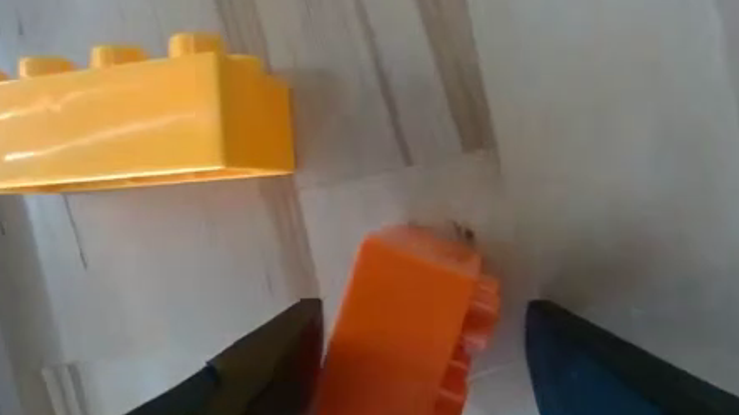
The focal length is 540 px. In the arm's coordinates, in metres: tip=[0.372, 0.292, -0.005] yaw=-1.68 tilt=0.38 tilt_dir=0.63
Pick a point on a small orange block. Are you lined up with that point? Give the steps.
Small orange block: at (419, 310)
Going straight down, the gripper lands at: (434, 327)
Error right in the image ≈ 0.001 m
Error up in the image ≈ 0.007 m
Image right, in the arm's axes = (cos(yaw), sin(yaw)) = (cos(-1.68), sin(-1.68)) = (-0.109, -0.994)
Image up, in the arm's axes = (-sin(yaw), cos(yaw)) = (0.994, -0.109)
Move = error right · image right + error up · image up = 0.001 · (-0.109, -0.994) + 0.007 · (0.994, -0.109) = (0.007, -0.002) m
Target = tip + move = (0.372, 0.292) + (0.007, -0.002) = (0.379, 0.290) m
Length of the move = √(0.007² + (-0.002)²) = 0.007 m
Lined up (within 0.02 m)? 0.007 < 0.02, so yes
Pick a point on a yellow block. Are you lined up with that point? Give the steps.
Yellow block: at (137, 120)
Going straight down, the gripper lands at: (434, 327)
Error right in the image ≈ -0.046 m
Error up in the image ≈ 0.039 m
Image right, in the arm's axes = (cos(yaw), sin(yaw)) = (cos(-1.68), sin(-1.68)) = (-0.109, -0.994)
Image up, in the arm's axes = (-sin(yaw), cos(yaw)) = (0.994, -0.109)
Move = error right · image right + error up · image up = -0.046 · (-0.109, -0.994) + 0.039 · (0.994, -0.109) = (0.044, 0.041) m
Target = tip + move = (0.372, 0.292) + (0.044, 0.041) = (0.416, 0.333) m
Length of the move = √(0.044² + 0.041²) = 0.060 m
Lined up (within 0.02 m)? 0.060 ≥ 0.02, so no
